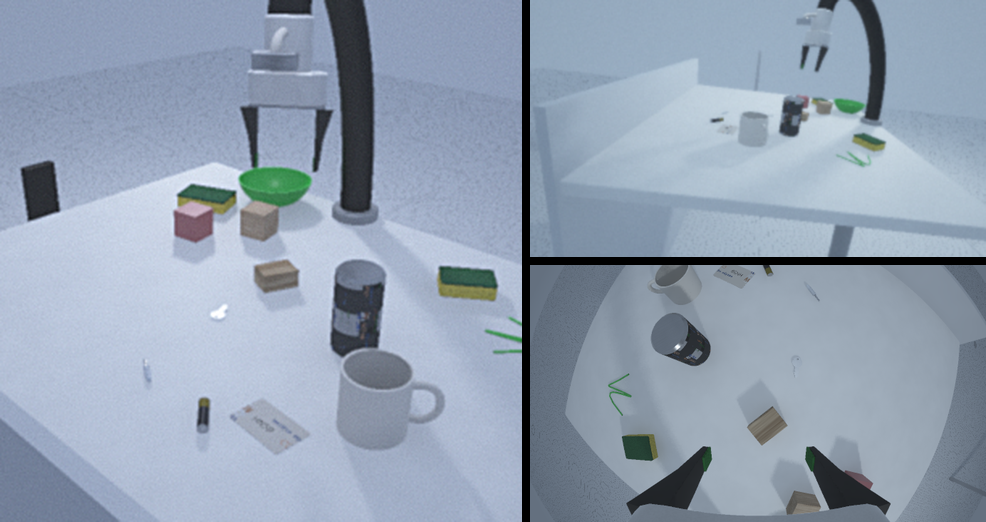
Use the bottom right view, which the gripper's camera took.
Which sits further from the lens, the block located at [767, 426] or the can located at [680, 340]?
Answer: The block.
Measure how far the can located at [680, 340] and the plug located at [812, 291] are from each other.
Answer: Around 28.9 centimetres.
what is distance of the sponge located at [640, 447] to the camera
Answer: Around 32.7 centimetres.
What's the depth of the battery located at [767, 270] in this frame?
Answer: Around 33.3 centimetres.
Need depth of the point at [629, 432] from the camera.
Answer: Around 35.8 centimetres.
